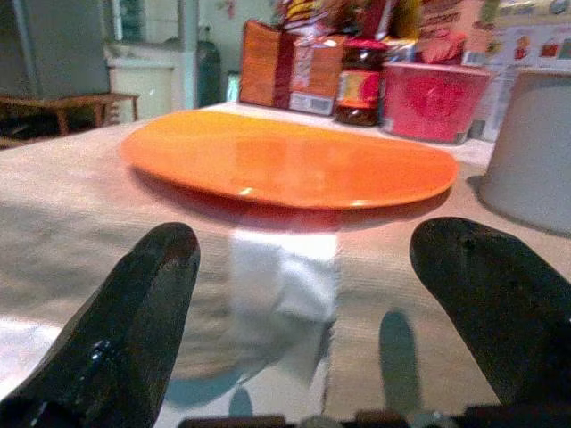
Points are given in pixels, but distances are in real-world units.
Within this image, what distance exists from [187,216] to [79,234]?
5.6cm

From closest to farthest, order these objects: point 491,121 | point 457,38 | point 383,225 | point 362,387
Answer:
point 362,387
point 383,225
point 457,38
point 491,121

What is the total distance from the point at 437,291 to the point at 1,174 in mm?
232

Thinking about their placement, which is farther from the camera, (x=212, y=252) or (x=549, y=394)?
(x=212, y=252)

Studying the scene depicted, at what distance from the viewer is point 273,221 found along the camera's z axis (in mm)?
174

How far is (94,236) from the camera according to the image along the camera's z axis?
0.176m

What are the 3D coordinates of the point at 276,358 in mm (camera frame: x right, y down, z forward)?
(-4, 82, 196)

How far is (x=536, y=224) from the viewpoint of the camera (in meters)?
0.200

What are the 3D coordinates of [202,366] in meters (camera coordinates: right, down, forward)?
(-0.044, 0.086, 0.195)

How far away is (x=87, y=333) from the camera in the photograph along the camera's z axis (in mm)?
58

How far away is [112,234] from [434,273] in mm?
146

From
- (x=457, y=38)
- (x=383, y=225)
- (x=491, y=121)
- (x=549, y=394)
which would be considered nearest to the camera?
(x=549, y=394)

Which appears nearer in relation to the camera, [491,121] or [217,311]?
[217,311]

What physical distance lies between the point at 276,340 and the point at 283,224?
0.061m

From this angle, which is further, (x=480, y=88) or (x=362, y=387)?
(x=480, y=88)

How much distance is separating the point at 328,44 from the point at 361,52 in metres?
0.070

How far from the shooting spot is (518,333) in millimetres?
67

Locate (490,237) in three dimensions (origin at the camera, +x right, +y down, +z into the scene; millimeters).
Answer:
(46, 6, 79)

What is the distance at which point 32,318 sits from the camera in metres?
0.213

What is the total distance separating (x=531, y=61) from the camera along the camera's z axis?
0.428 meters

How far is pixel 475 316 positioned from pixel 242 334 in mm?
126

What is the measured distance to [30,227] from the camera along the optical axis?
18.3 centimetres

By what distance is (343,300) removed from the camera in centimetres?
15.3
